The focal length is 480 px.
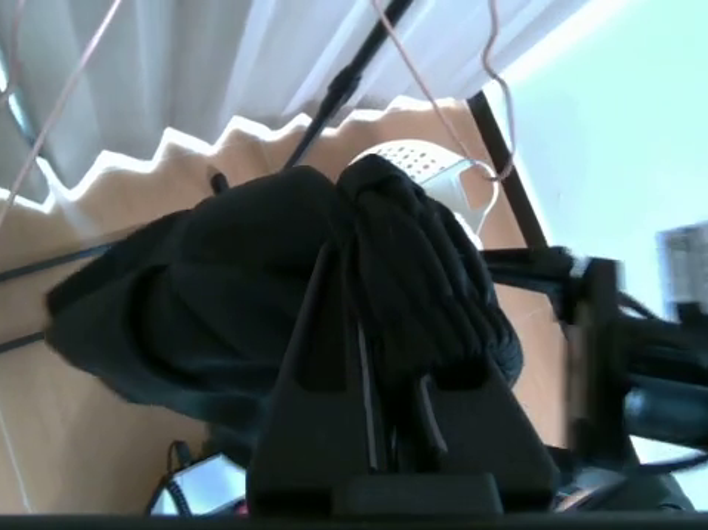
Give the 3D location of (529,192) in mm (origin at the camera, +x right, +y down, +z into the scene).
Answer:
(612, -255, 1712)

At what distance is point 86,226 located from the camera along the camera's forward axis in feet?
3.923

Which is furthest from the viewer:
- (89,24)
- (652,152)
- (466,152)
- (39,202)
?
(466,152)

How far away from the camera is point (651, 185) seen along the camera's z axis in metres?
1.369

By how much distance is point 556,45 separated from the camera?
1.470 m

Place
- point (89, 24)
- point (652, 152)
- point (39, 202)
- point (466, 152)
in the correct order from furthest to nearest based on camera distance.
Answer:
point (466, 152) > point (652, 152) > point (39, 202) > point (89, 24)

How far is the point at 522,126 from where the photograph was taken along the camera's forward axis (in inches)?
65.61

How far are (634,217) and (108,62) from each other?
1.407 m

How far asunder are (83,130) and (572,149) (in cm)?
137.1

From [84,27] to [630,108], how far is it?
1332 millimetres

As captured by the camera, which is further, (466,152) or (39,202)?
(466,152)

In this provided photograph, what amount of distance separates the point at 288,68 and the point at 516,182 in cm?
96.0

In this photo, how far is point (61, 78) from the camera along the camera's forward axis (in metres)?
0.817

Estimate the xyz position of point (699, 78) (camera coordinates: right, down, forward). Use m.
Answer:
(0.836, -0.451, 1.193)

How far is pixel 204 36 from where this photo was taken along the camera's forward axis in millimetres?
896

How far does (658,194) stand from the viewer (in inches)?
53.45

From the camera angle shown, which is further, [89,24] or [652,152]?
[652,152]

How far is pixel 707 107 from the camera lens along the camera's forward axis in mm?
1197

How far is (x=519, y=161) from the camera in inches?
68.12

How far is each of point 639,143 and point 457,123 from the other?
0.615m

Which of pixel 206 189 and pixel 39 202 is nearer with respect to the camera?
pixel 39 202

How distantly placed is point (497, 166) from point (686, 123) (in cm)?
64.5

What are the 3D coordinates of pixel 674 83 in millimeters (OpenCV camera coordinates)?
(808, -459, 1241)
